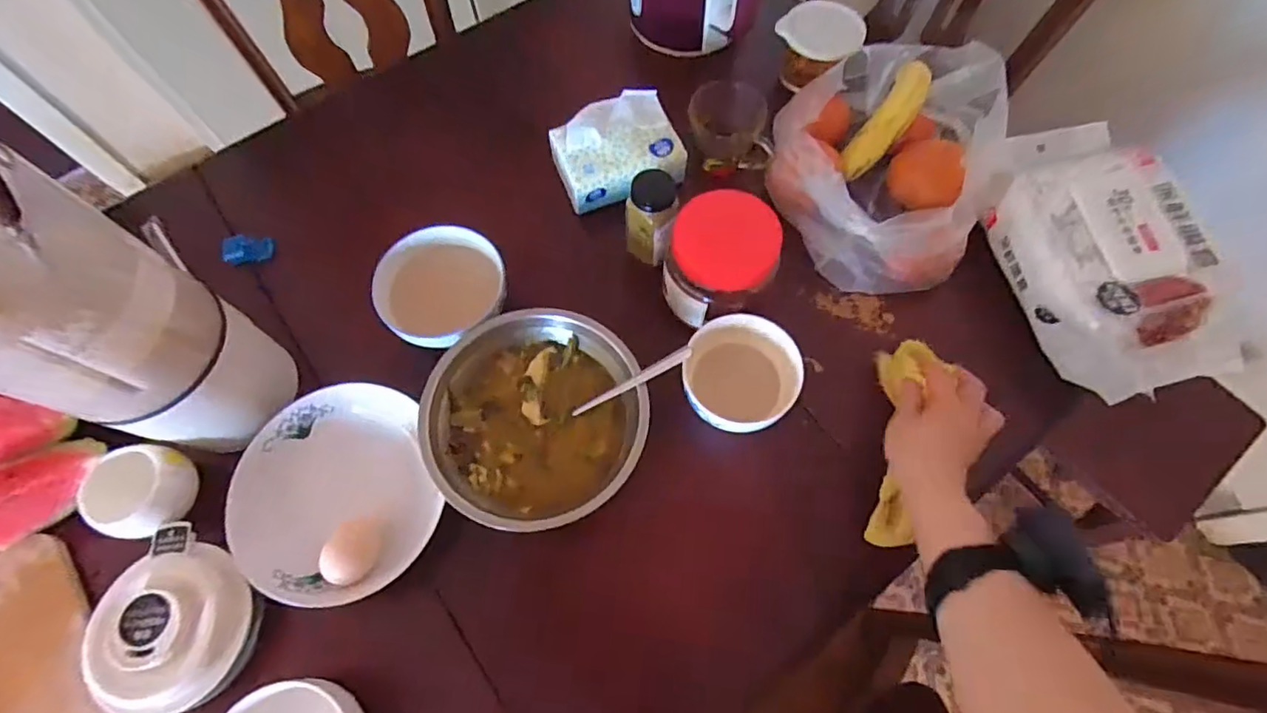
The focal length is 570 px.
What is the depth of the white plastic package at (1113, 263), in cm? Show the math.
Endpoints: (1041, 132), (1167, 386)
True size ≈ 28.1 cm
Size in pixels = √((1167 − 1041)² + (386 − 132)²) = 284 px
Distance = focal length × true size / size in pixels = 570 × 28.1 / 284 = 56.4 cm
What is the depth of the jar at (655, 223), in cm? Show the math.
Endpoints: (662, 169), (637, 259)
True size ≈ 9.2 cm
Size in pixels = √((662 − 637)² + (259 − 169)²) = 93 px
Distance = focal length × true size / size in pixels = 570 × 9.2 / 93 = 56.4 cm
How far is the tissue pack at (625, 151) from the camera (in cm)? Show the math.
Endpoints: (560, 178), (677, 132)
True size ≈ 13.9 cm
Size in pixels = √((677 − 560)² + (178 − 132)²) = 126 px
Distance = focal length × true size / size in pixels = 570 × 13.9 / 126 = 62.9 cm
